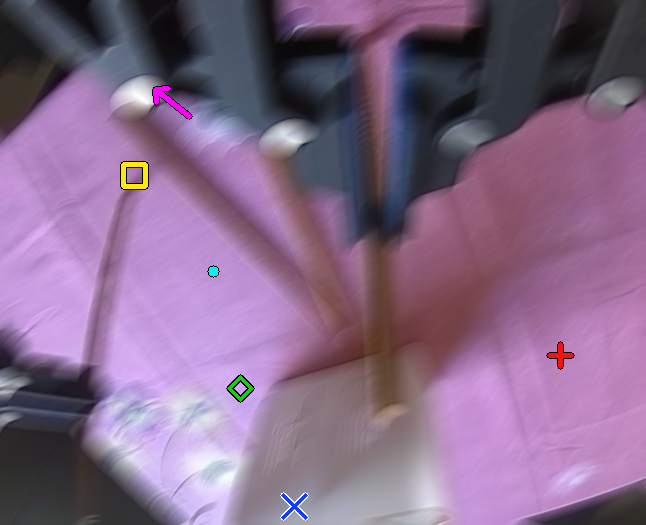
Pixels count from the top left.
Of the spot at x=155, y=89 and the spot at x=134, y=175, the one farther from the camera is the spot at x=134, y=175.
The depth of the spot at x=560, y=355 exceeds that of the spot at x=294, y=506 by 0.090m.
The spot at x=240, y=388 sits 0.392m from the camera.
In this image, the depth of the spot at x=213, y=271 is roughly 0.344m.
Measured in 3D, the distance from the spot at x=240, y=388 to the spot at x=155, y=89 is 0.350m.
